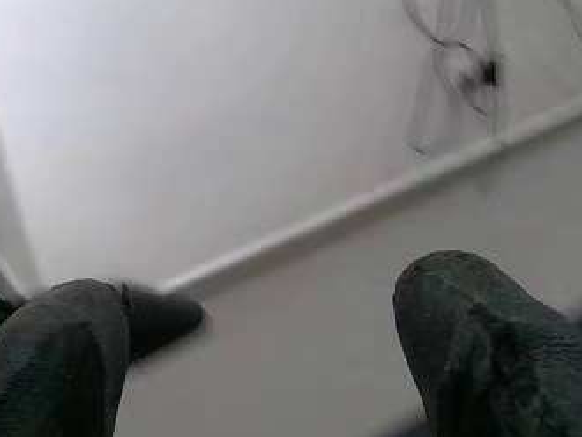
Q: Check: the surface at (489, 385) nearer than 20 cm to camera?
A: Yes
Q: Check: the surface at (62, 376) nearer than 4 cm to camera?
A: No
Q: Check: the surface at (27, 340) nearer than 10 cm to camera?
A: Yes
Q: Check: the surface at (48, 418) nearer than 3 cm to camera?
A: No
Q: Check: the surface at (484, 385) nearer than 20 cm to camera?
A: Yes
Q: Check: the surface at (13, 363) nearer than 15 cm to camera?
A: Yes
